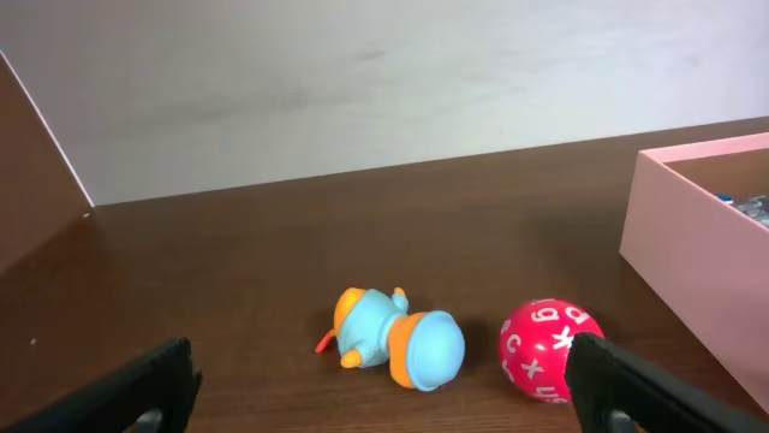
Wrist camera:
Measured along the approach axis, the fingertips are short of the red ball by 11.0 centimetres.
Measured from the fingertips, the box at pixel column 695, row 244 is 26.7 centimetres away.
The scene depth at the duck toy is 25.5 centimetres.
The lateral shift required before the jaws line up with the red ball is 9.5 centimetres to the right.
To line up with the duck toy, the gripper must shift right.
